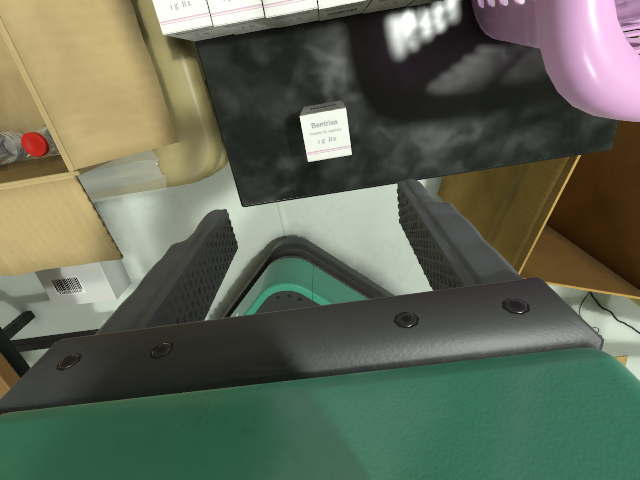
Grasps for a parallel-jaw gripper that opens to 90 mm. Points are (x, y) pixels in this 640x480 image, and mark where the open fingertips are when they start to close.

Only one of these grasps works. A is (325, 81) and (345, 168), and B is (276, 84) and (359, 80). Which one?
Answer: A

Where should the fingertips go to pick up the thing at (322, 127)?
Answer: [[292, 135], [359, 123]]

